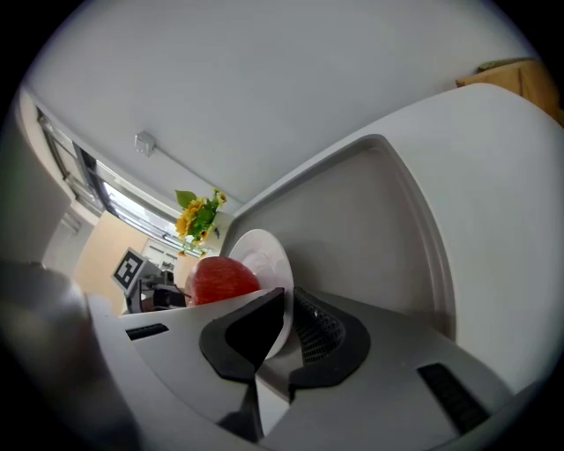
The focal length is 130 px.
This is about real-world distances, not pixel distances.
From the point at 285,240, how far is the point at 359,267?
0.100m

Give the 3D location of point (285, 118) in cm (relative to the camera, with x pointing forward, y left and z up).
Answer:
(27.9, 0.2, 26.1)

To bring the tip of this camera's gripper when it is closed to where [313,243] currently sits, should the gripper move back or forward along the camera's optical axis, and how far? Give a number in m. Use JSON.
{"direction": "forward", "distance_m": 0.032}

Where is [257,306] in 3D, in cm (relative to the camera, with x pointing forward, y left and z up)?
(7.6, 1.8, -5.2)

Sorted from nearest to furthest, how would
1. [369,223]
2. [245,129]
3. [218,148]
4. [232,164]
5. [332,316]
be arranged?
1. [332,316]
2. [369,223]
3. [245,129]
4. [218,148]
5. [232,164]

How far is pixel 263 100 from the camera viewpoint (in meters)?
0.244

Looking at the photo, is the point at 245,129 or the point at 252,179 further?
the point at 252,179

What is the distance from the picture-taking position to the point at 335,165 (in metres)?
0.164

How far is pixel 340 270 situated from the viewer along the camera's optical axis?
0.343 ft

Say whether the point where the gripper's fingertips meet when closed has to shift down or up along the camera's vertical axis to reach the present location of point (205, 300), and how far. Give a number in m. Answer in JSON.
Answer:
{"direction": "down", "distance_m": 0.019}

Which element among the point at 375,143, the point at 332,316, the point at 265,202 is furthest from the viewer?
the point at 265,202

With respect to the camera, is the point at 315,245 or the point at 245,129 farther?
the point at 245,129

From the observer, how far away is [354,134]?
199mm

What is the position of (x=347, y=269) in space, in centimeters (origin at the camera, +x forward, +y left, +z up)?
(10.0, -5.0, -3.8)

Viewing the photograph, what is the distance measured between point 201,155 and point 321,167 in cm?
42.5

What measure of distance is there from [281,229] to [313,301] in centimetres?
12.0

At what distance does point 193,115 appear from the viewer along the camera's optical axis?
0.264m

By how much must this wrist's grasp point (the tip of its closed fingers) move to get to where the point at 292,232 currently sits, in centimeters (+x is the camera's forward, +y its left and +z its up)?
(6.4, -1.4, 4.2)

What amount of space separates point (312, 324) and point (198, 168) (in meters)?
0.564

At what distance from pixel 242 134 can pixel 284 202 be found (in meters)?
0.266

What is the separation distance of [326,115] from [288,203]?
0.828 feet

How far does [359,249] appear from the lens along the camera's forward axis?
0.100m

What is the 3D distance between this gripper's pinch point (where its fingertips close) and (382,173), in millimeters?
146

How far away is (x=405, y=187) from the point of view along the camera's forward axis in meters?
0.090

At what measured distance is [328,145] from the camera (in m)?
0.326

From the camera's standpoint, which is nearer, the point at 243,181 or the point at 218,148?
the point at 218,148

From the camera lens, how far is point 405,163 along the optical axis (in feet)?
0.358
